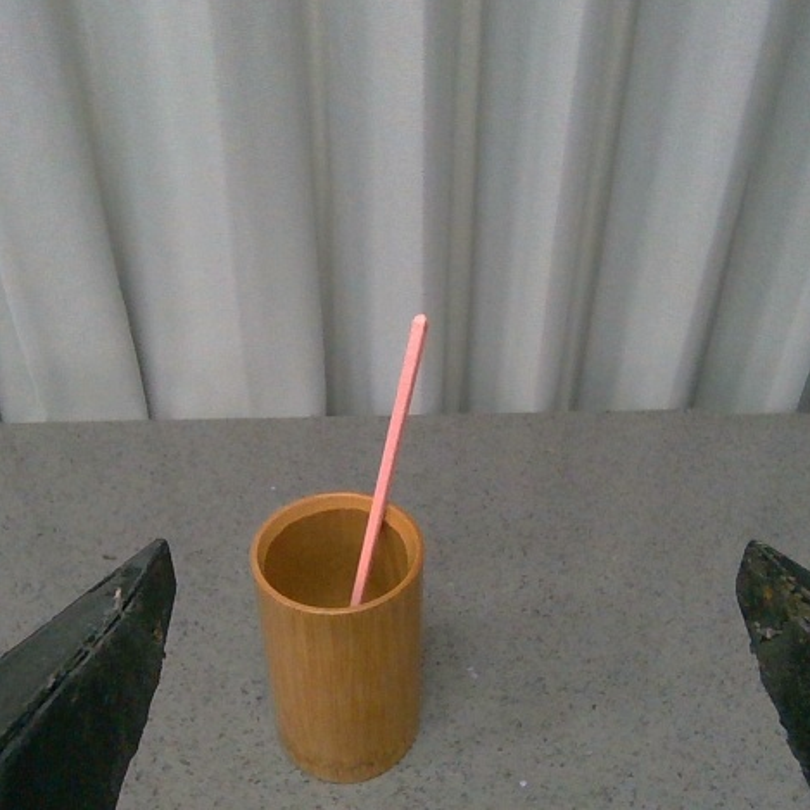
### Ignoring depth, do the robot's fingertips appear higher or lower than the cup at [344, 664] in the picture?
The robot's fingertips are higher in the picture.

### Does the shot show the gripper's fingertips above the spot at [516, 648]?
Yes.

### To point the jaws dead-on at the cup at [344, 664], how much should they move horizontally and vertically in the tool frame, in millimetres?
It's 27 millimetres left and 181 millimetres down.

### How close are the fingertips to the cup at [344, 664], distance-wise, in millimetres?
Looks like 224 millimetres.

